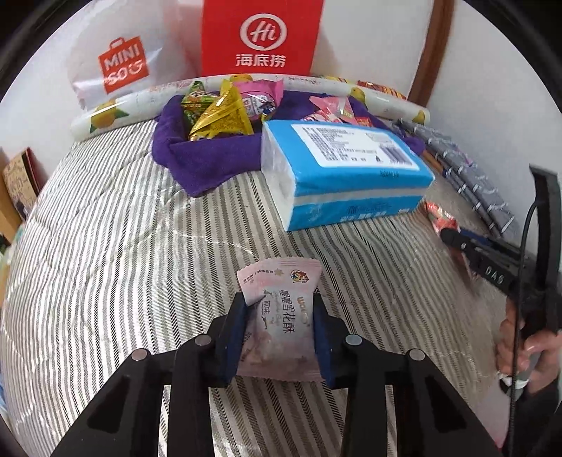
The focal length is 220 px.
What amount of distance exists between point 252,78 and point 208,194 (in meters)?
0.26

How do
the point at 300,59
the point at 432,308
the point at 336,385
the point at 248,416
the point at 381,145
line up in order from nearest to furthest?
the point at 336,385, the point at 248,416, the point at 432,308, the point at 381,145, the point at 300,59

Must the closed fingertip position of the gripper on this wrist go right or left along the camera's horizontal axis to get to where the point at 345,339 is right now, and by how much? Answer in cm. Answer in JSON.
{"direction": "right", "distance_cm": 2.7}

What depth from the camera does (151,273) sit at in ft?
0.45

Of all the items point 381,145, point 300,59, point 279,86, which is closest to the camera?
point 381,145

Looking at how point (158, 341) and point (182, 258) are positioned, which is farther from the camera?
point (182, 258)

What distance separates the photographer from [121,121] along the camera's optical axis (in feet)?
0.85

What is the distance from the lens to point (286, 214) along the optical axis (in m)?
0.16

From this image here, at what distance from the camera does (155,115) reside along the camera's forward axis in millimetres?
286

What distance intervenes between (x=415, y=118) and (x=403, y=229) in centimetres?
47.9

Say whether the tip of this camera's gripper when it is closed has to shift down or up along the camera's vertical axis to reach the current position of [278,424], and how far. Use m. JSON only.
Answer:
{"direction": "down", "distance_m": 0.068}

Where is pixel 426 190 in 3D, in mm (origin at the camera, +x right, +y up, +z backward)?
(155, 55, -180)

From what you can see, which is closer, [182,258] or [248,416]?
[248,416]

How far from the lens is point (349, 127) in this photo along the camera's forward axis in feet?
0.60

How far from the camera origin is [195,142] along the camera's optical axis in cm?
17.2

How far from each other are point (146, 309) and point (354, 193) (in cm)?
17.2

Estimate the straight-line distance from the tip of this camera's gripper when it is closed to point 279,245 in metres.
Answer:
0.05

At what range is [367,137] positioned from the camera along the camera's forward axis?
175 mm

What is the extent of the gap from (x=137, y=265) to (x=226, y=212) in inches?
3.41

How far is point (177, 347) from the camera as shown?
11.1 cm

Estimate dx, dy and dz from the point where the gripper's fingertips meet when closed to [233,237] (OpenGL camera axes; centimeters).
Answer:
(-3.3, 3.9, -3.4)

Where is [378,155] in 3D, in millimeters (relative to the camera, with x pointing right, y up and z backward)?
(86, 74, -157)

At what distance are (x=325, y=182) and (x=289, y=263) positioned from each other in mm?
59

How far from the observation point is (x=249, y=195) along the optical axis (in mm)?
195

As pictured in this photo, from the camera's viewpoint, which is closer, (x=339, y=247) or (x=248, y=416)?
(x=248, y=416)

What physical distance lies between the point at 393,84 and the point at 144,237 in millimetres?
809

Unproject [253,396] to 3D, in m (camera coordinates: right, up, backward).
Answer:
(-0.013, -0.087, -0.101)
